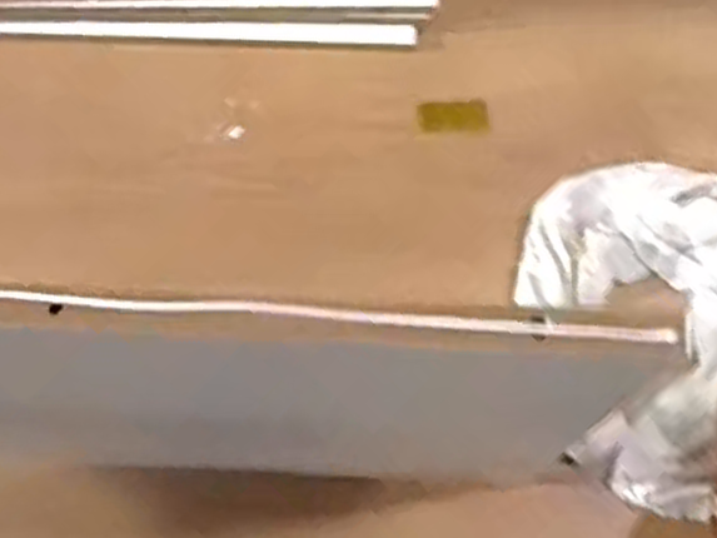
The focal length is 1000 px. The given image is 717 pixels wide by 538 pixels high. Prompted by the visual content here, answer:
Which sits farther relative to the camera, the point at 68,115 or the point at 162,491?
the point at 68,115

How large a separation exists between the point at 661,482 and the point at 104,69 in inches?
17.74

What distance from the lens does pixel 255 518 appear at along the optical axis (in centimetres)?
60.4

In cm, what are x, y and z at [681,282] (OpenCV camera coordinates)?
(21.2, 0.9, 64.5)

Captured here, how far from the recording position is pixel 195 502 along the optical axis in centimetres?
60.3

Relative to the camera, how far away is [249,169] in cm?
69.1

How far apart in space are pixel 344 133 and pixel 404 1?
0.098 meters

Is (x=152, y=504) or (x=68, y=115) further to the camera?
(x=68, y=115)

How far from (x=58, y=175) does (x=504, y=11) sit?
32.7 centimetres

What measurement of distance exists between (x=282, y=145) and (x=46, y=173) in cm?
15.8

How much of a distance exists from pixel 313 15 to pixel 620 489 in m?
0.371

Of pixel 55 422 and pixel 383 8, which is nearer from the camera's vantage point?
pixel 55 422

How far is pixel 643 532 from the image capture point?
597 mm

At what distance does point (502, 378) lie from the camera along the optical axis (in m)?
0.608

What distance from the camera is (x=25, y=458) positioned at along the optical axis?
1.967ft

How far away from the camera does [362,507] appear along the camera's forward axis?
1.991 feet

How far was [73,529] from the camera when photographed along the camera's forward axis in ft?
1.951

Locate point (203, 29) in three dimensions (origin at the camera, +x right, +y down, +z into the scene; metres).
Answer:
(-0.107, -0.166, 0.699)

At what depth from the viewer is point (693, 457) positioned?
1.944 ft

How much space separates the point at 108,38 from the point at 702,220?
41.8 cm

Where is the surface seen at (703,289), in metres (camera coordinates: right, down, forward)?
(0.225, 0.013, 0.639)
